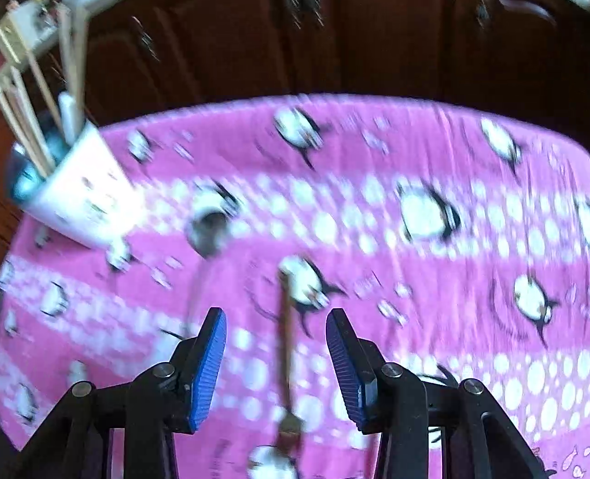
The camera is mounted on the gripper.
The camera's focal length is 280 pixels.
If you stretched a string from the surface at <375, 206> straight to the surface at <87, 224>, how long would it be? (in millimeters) ~266 mm.
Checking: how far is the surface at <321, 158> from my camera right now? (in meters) ~0.237 m.
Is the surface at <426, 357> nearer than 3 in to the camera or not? Nope.
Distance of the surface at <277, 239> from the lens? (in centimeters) ~22.9 cm.
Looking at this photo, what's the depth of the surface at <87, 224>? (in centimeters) ~22.2 cm.
